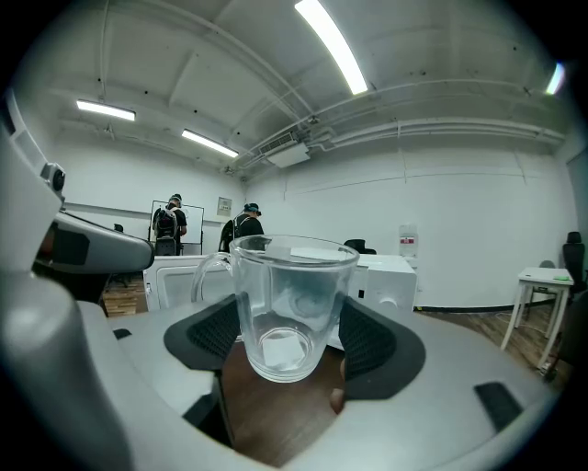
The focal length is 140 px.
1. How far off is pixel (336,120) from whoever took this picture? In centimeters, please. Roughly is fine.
202 centimeters
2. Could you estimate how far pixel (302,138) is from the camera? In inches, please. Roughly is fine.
98 inches
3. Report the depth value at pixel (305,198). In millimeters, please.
3034 millimeters
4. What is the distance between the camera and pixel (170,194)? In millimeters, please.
2738 millimeters
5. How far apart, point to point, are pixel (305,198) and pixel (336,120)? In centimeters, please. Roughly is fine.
168 centimeters
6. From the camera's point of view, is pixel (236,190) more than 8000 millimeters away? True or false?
false
